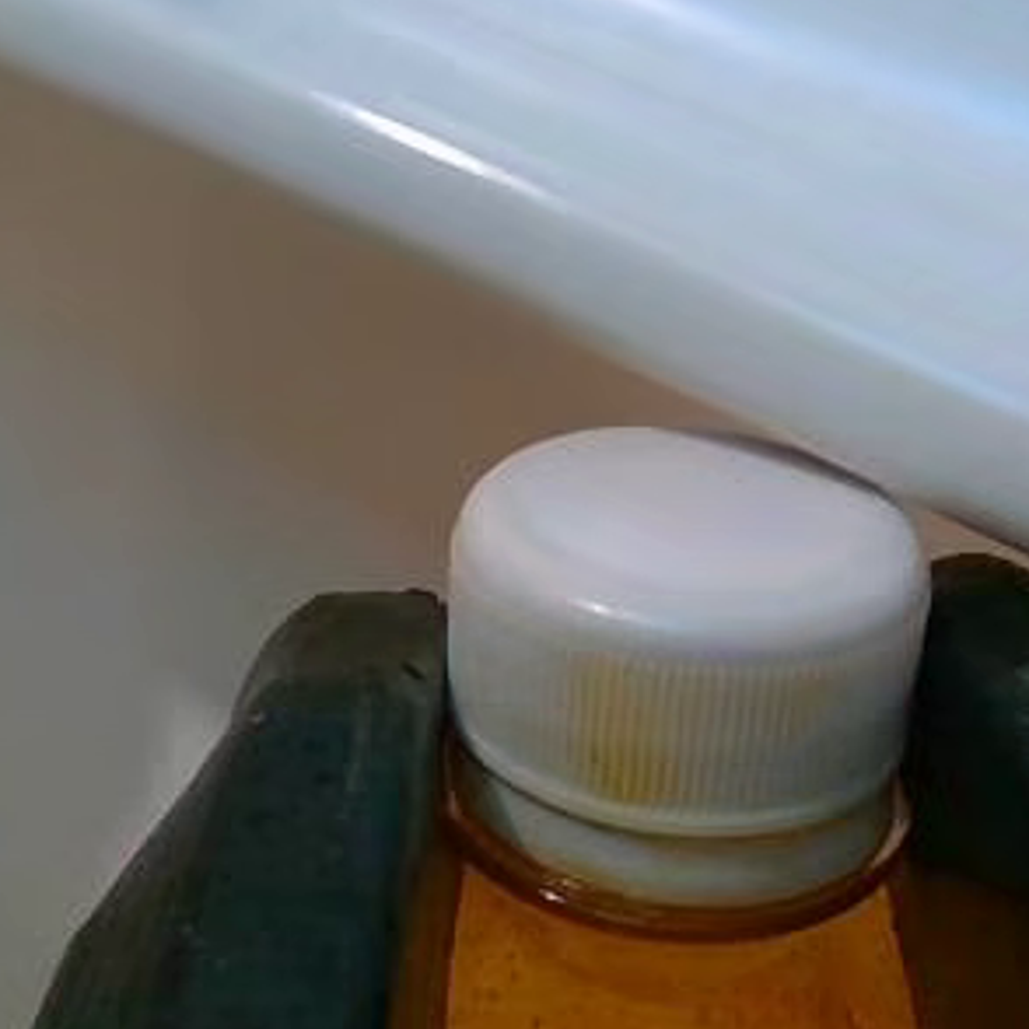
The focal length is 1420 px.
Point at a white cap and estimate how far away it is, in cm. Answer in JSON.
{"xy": [687, 610], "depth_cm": 7.2}
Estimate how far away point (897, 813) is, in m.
0.08
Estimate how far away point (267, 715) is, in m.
0.07
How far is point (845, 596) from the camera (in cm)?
7.4
